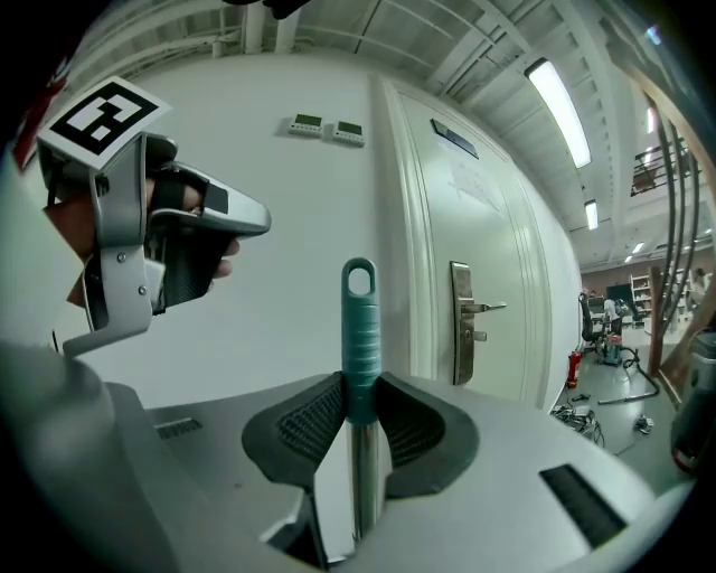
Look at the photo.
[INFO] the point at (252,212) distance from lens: 121 millimetres
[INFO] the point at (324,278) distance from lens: 299 millimetres
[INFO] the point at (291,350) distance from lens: 261 millimetres
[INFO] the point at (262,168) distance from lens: 279 millimetres
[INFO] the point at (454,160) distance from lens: 531 millimetres
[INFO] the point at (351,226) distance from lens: 332 millimetres
